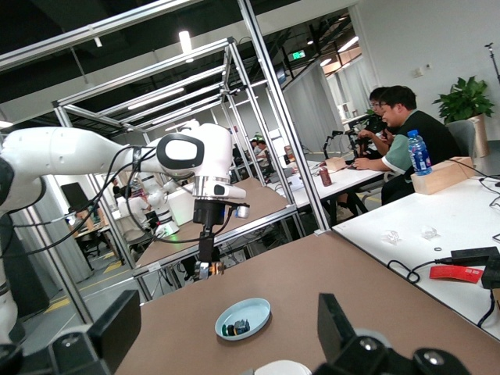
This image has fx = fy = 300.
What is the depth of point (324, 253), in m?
1.220
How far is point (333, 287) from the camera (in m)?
0.967
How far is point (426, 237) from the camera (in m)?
1.042
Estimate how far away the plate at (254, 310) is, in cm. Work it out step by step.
Physical size ≈ 18.2 cm
Opposite edges: (217, 332), (270, 306)
Size in the image = √((270 - 217)² + (332 - 306)²) = 59 px
Distance from the camera = focal length × physical size / size in the image = 300 × 18.2 / 59 = 92.5 cm
